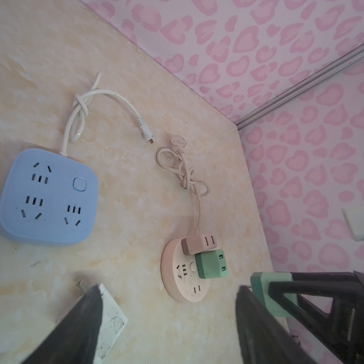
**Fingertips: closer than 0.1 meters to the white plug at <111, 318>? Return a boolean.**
false

